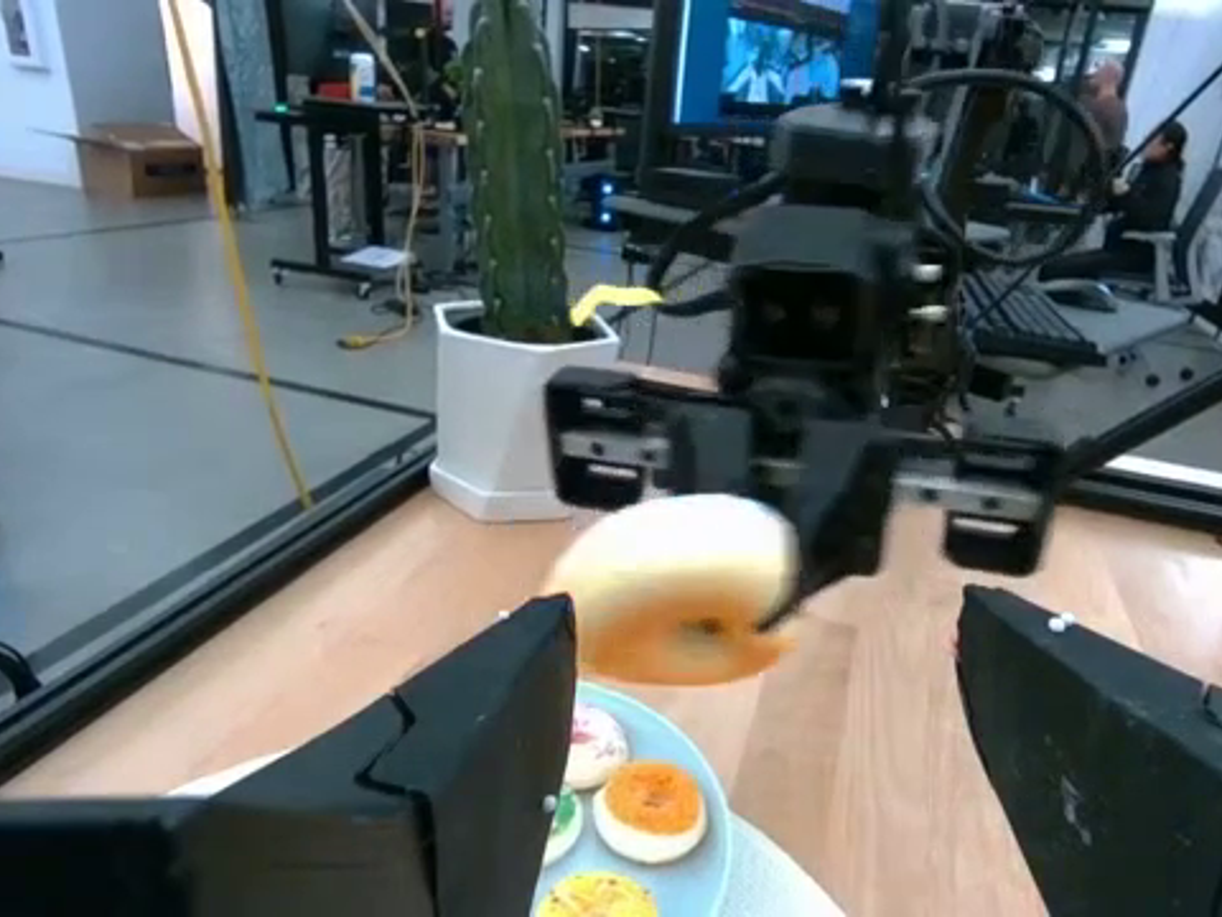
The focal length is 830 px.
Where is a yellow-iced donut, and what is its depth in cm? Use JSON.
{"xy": [673, 574], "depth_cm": 20.6}
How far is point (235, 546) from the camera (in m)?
2.022
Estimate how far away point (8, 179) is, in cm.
528.9
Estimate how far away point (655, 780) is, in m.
0.369
